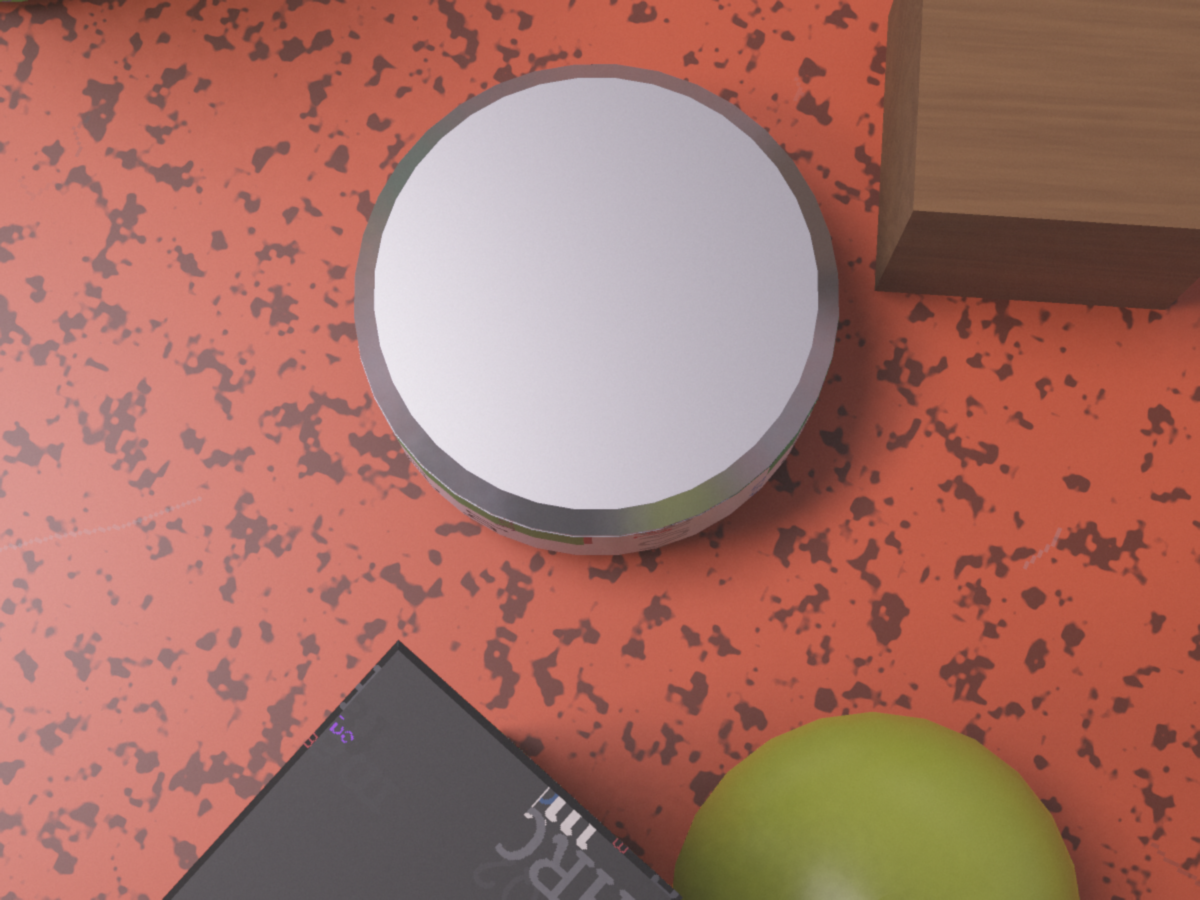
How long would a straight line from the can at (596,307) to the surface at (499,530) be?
about 4.6 centimetres

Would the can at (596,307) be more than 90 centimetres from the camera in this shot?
no

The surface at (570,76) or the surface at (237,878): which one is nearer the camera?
the surface at (237,878)

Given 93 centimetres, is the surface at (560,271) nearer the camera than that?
yes

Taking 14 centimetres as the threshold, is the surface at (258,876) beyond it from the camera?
yes

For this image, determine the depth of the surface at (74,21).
about 42.7 centimetres

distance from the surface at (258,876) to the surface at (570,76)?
about 20.8 centimetres

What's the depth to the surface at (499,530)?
about 39.8 centimetres

